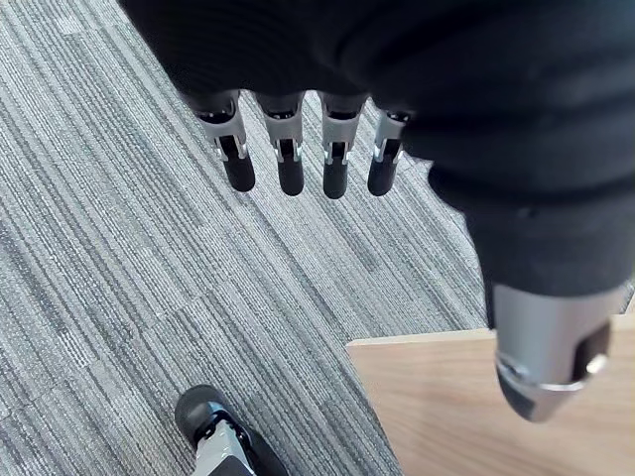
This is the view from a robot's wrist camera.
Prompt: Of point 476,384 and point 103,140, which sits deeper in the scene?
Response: Point 103,140

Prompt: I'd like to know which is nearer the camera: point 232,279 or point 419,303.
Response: Point 232,279

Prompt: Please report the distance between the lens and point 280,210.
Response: 525 millimeters

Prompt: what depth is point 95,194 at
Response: 437 millimeters

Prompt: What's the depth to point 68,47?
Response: 488 millimeters

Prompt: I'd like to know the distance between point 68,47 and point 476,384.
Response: 736 millimeters

